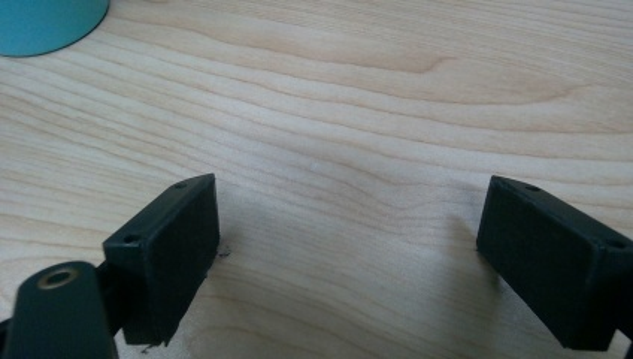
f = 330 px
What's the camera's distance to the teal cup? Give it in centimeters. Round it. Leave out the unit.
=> 13
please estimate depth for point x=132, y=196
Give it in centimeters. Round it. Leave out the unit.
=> 11
